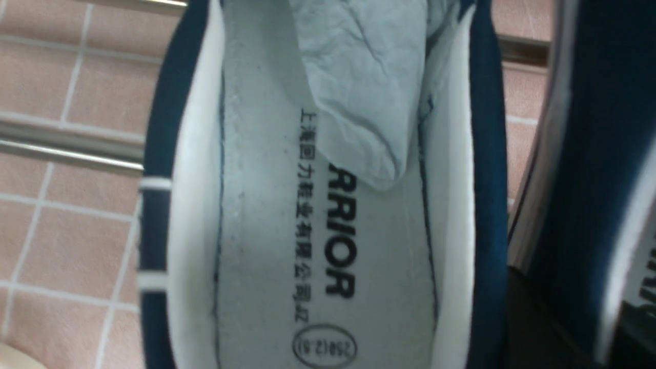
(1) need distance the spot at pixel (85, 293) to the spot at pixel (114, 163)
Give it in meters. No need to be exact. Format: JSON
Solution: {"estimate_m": 0.09}
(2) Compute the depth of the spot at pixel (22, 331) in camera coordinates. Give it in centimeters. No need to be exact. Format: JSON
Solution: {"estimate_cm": 22}
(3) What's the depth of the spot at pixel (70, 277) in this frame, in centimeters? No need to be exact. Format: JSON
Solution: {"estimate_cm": 22}
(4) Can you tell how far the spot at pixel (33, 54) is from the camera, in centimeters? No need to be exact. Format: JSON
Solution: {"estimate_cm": 24}
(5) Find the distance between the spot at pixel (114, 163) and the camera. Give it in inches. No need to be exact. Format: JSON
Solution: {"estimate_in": 6}
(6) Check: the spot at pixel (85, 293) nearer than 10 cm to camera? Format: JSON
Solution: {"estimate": false}
